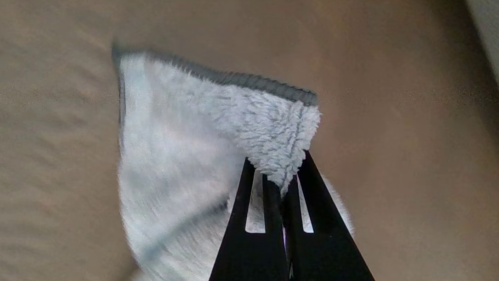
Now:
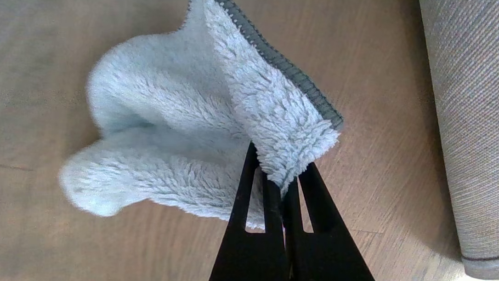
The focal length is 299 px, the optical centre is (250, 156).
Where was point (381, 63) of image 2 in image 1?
[490, 218]
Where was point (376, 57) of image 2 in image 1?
[483, 213]
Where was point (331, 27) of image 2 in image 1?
[432, 193]
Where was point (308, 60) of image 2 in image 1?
[410, 230]
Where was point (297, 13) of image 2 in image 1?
[396, 186]
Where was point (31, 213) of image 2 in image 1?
out of view
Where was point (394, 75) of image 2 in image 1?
out of view
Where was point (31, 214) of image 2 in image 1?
out of view
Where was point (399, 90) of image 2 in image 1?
out of view
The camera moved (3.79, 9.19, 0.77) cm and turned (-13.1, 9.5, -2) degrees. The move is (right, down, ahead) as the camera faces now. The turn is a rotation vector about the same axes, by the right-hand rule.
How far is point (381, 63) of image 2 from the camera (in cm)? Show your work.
Same point in image 1: (490, 218)
Lens distortion: small
Corrected for the turn = (490, 218) rotated by (13.1, -9.5, 2) degrees = (413, 152)
Disparity in y = 152 - 63 = 89 px
Pixels from centre = 152 - 156 = -4 px
Depth = (focal length · move down - pixels from centre · move ahead) / disparity = (299 · 9.19 - (-4) · 0.77) / 89 = (2747.81 - (-3.08)) / 89 = 2750.89 / 89 = 30.9 cm
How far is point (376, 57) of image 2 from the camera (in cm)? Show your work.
Same point in image 1: (483, 213)
Lens distortion: small
Corrected for the turn = (483, 213) rotated by (13.1, -9.5, 2) degrees = (408, 148)
Disparity in y = 148 - 57 = 91 px
Pixels from centre = 148 - 156 = -8 px
Depth = (focal length · move down - pixels from centre · move ahead) / disparity = (299 · 9.19 - (-8) · 0.77) / 91 = (2747.81 - (-6.16)) / 91 = 2753.97 / 91 = 30.3 cm
